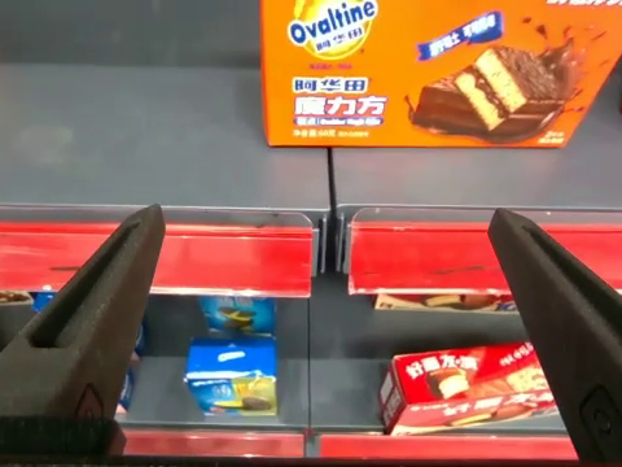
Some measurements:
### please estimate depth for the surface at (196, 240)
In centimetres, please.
roughly 22.1 centimeters

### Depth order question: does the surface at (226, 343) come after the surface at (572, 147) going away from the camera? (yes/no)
yes

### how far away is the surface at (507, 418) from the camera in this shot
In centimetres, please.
roughly 53.8 centimeters

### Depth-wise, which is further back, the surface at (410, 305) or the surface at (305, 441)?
the surface at (410, 305)

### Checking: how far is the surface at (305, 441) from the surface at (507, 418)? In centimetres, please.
roughly 26.3 centimeters

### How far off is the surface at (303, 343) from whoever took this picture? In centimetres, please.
roughly 64.4 centimeters

